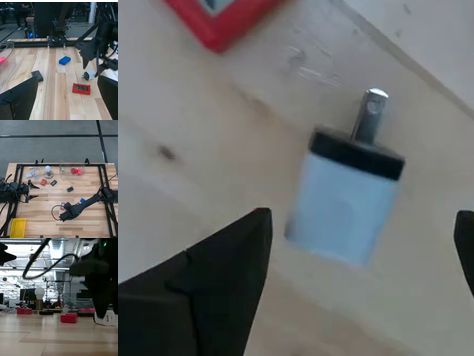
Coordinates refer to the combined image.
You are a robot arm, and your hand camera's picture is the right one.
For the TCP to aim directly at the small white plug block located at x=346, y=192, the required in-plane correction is 0.7 cm left and 1.7 cm up.
